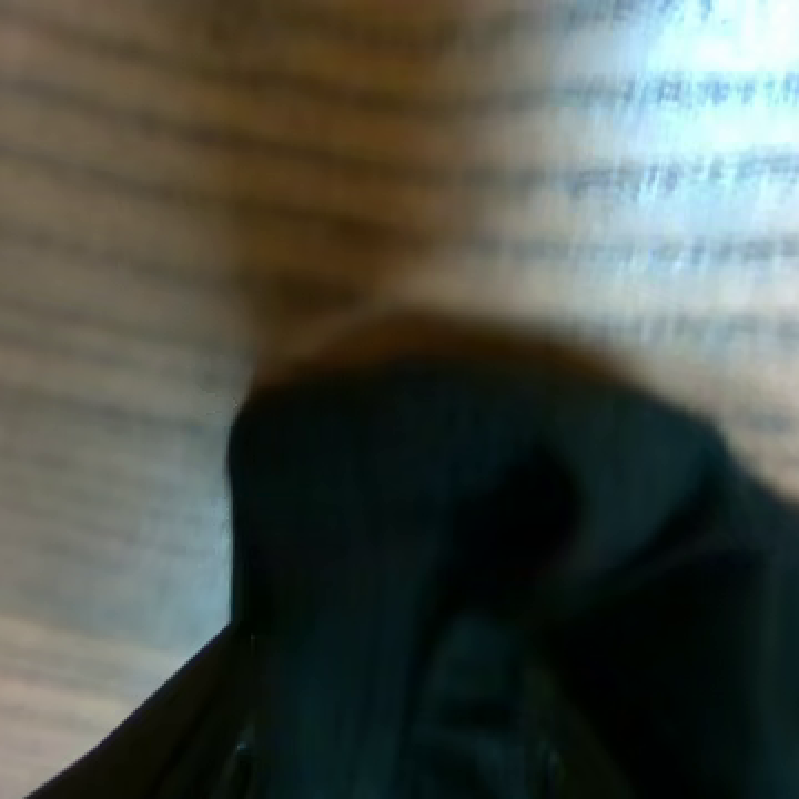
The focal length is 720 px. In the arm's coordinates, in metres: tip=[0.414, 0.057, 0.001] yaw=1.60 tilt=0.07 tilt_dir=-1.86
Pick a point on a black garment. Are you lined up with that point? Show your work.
Black garment: at (549, 618)
Spot straight below the gripper: (397, 628)
Offset right in the picture ≈ 0.020 m
Offset up in the picture ≈ 0.005 m
Picture right, in the arm's axes = (cos(yaw), sin(yaw)) = (cos(1.60), sin(1.60)) = (-0.029, 1.000)
Picture up, in the arm's axes = (-sin(yaw), cos(yaw)) = (-1.000, -0.029)
Move = offset right × picture right + offset up × picture up = 0.020 × (-0.029, 1.000) + 0.005 × (-1.000, -0.029) = (-0.006, 0.020) m
New position = tip + move = (0.414, 0.057) + (-0.006, 0.020) = (0.408, 0.077) m
Length of the move = √((-0.006)² + 0.020²) = 0.021 m
Lined up (within 0.02 m)? 0.021 ≥ 0.02, so no
